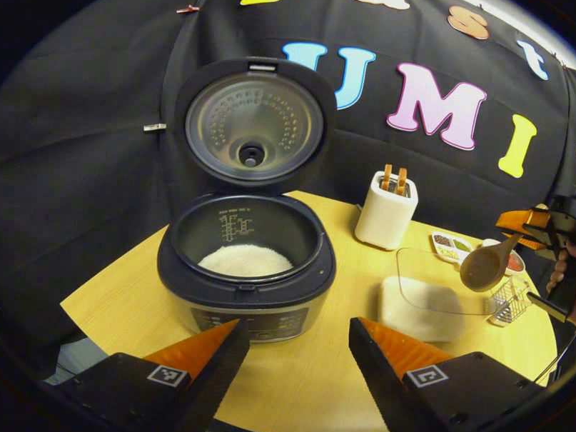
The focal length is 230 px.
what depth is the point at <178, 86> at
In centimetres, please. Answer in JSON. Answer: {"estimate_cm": 75.2}
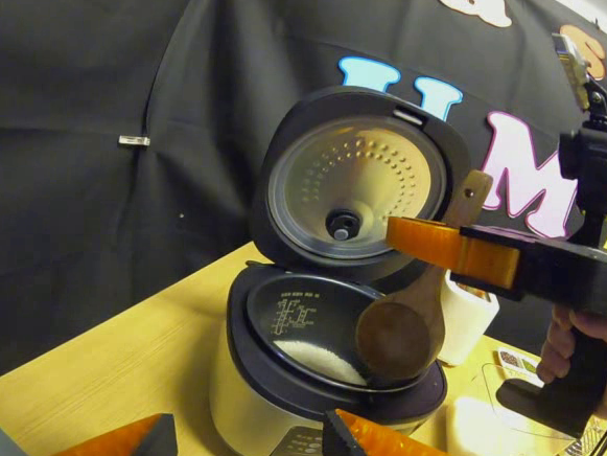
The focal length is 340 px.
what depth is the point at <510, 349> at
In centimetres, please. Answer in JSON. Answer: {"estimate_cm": 70.2}
